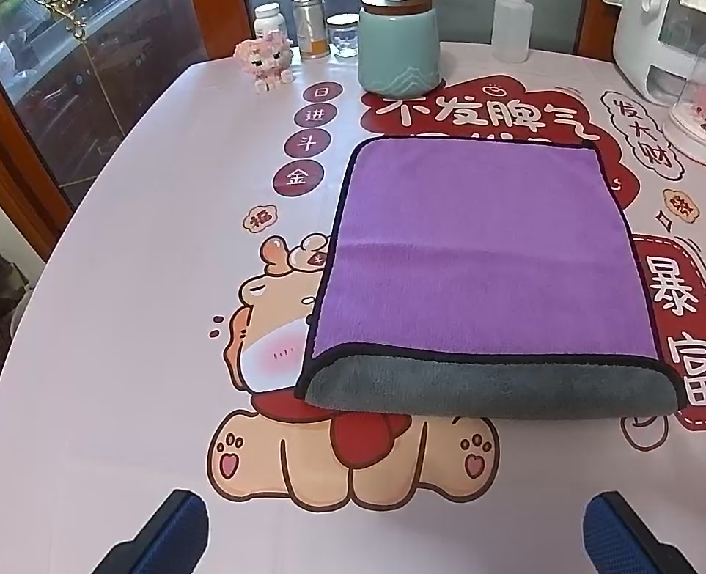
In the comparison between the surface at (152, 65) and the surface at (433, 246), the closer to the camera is the surface at (433, 246).
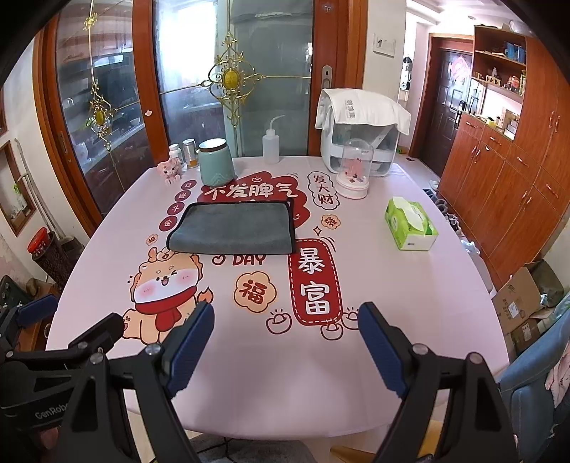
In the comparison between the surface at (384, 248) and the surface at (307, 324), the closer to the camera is the surface at (307, 324).
